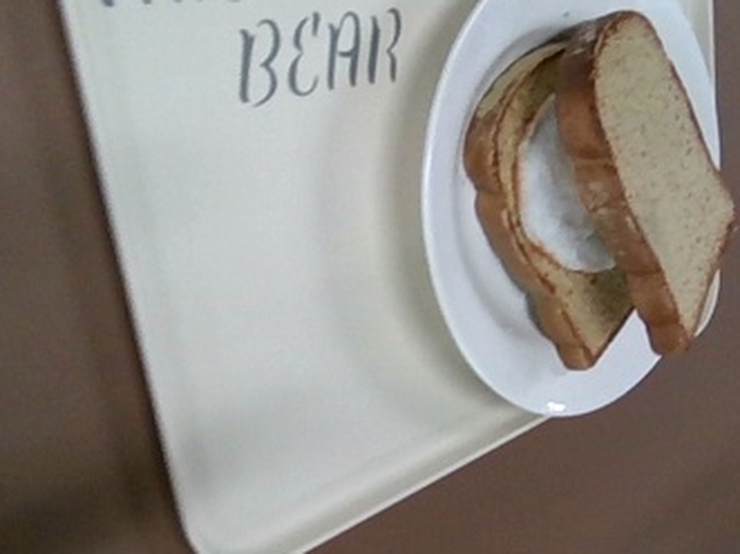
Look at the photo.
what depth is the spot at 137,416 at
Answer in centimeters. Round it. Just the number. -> 32
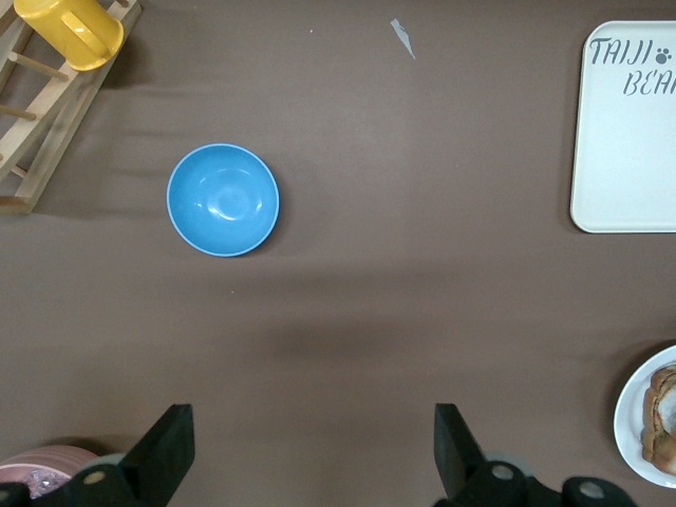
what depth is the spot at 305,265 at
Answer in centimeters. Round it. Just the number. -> 56
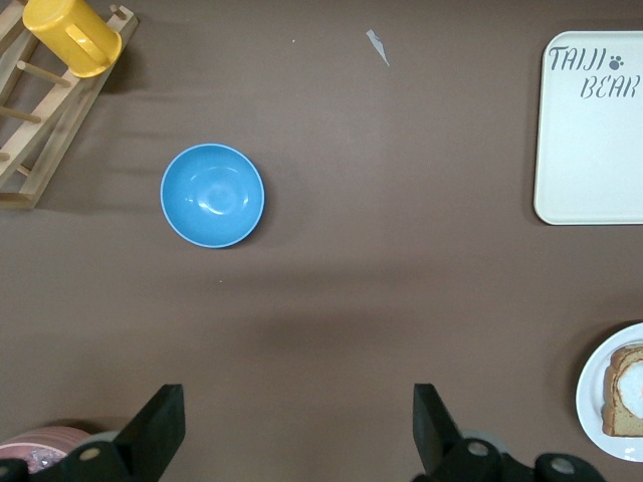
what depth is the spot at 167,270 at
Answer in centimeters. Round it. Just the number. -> 57
